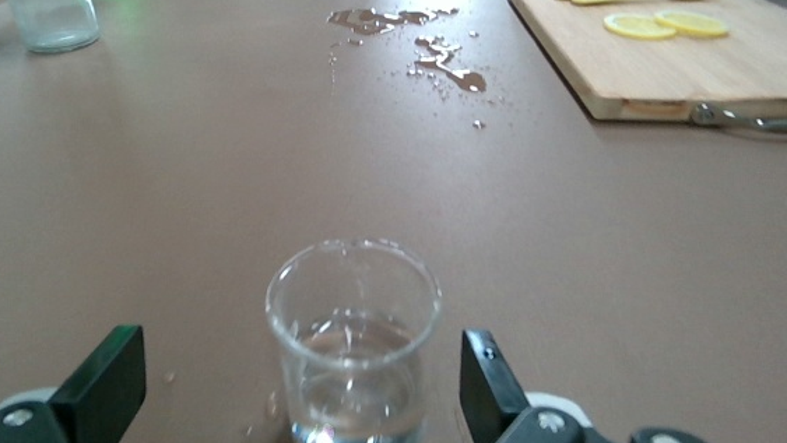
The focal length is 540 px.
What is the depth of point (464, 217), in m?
0.273
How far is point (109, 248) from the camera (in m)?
0.260
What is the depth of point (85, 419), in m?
0.114
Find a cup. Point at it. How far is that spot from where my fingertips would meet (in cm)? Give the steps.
Where the fingertips would meet: at (307, 340), depth ≈ 16.4 cm
Cup: at (354, 358), depth ≈ 19.9 cm
Ahead = object depth - fingertip depth = 19.9 - 16.4 = 3.5 cm
Right of the fingertips ≈ 1.5 cm
Down from the fingertips ≈ 2.0 cm
Straight-line distance = sqrt(ahead^2 + right^2 + down^2) = sqrt(3.5^2 + 1.5^2 + 2.0^2) = 4.3 cm
